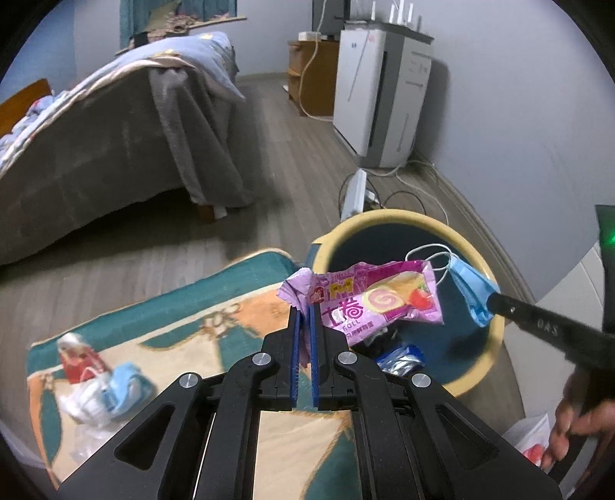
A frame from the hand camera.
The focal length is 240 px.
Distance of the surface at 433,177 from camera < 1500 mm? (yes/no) yes
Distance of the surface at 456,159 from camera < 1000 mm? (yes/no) yes
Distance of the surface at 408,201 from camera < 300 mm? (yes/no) no
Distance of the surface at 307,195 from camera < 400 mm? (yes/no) no
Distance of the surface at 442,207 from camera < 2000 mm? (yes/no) yes
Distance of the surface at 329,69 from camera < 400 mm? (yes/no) no
